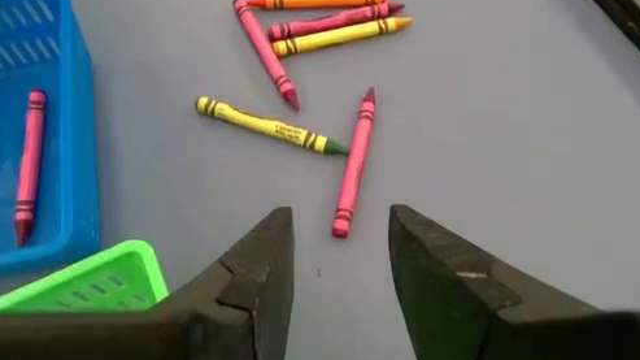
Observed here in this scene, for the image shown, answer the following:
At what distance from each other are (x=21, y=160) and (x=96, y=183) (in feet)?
0.138

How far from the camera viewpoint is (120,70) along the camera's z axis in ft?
0.818

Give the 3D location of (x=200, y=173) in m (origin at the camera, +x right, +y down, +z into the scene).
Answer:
(-0.065, -0.004, 0.227)

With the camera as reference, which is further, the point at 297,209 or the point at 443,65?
the point at 443,65

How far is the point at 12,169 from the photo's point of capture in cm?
22.0

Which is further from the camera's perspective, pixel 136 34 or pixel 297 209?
pixel 136 34

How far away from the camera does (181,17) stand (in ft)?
0.878

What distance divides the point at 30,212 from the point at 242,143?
0.113 metres

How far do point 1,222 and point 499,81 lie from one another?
0.290 meters

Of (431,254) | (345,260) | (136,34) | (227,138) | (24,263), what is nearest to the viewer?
(431,254)

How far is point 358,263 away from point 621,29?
0.774ft

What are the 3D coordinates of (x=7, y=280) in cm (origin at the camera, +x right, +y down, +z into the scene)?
(-15.4, 4.9, 20.0)

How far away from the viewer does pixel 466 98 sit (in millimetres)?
254

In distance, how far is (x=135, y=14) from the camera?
26.7 cm

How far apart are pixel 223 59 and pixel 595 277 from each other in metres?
0.235

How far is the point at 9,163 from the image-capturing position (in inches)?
8.72

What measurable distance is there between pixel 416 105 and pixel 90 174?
0.181 metres

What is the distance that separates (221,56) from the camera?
0.844ft

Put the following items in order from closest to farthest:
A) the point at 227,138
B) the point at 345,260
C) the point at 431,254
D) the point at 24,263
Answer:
the point at 431,254
the point at 24,263
the point at 345,260
the point at 227,138

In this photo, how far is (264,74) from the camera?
253 millimetres

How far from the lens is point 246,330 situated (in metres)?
0.058

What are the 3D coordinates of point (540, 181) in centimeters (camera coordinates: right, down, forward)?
(12.0, 0.0, 23.5)
